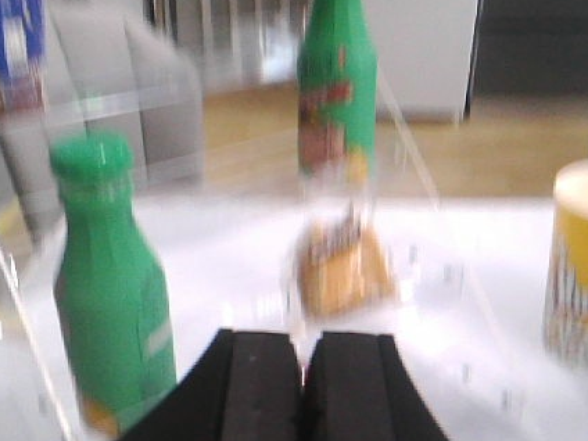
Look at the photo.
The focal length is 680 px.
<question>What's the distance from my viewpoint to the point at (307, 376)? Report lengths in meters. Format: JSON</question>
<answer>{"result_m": 0.108}</answer>
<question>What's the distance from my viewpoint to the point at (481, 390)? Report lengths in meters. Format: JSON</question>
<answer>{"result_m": 0.633}</answer>
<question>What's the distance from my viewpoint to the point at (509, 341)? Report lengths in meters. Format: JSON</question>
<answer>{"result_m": 0.697}</answer>
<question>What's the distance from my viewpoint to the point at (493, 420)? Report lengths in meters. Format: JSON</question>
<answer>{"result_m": 0.601}</answer>
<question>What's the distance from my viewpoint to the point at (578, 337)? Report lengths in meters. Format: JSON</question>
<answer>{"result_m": 0.637}</answer>
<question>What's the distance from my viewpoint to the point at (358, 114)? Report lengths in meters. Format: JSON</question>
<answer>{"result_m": 0.539}</answer>
